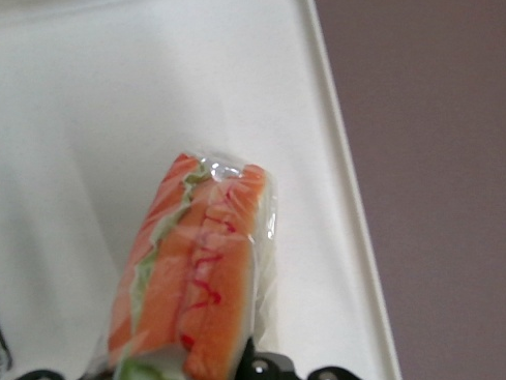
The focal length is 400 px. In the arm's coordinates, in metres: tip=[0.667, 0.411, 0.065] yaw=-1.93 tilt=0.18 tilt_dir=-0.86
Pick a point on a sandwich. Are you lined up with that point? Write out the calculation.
Sandwich: at (194, 276)
Going straight down, the gripper lands at: (200, 332)
Gap right in the picture ≈ -0.002 m
Gap up in the picture ≈ 0.029 m
Picture right, in the arm's axes = (cos(yaw), sin(yaw)) = (cos(-1.93), sin(-1.93)) = (-0.352, -0.936)
Picture up, in the arm's axes = (-sin(yaw), cos(yaw)) = (0.936, -0.352)
Move = gap right × picture right + gap up × picture up = -0.002 × (-0.352, -0.936) + 0.029 × (0.936, -0.352) = (0.028, -0.008) m
Goal = tip + move = (0.667, 0.411) + (0.028, -0.008) = (0.695, 0.403) m
Length of the move = √(0.028² + (-0.008)²) = 0.029 m
Lined up (within 0.02 m)? 0.029 ≥ 0.02, so no
